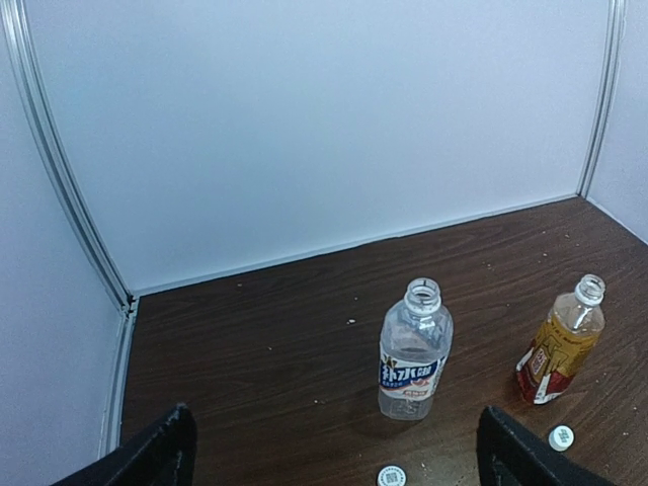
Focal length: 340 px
### alignment move for the white cap near (561, 437)?
(a) 269 millimeters left; 237 millimeters up (b) 269 millimeters right; 237 millimeters down (c) 269 millimeters right; 237 millimeters up (d) 269 millimeters left; 237 millimeters down
b

### Am I, at my fingertips, closer than 280 millimeters to the bottle near (417, 328)?
(a) No (b) Yes
b

### Forward gap along the gripper's pointing direction between gripper tips and the white cap near (561, 437)?
(a) 216 millimeters (b) 124 millimeters
b

